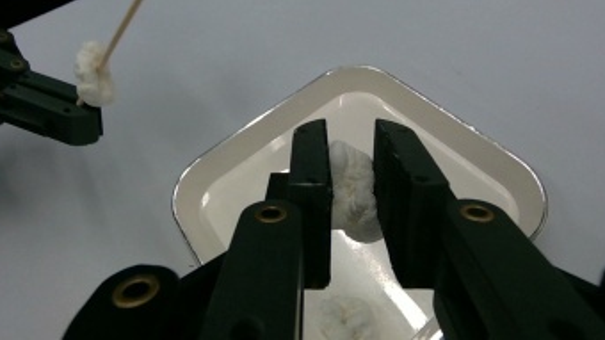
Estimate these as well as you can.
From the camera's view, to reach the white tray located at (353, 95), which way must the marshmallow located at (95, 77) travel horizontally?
right
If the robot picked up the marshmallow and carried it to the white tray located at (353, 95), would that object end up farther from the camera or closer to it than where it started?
farther
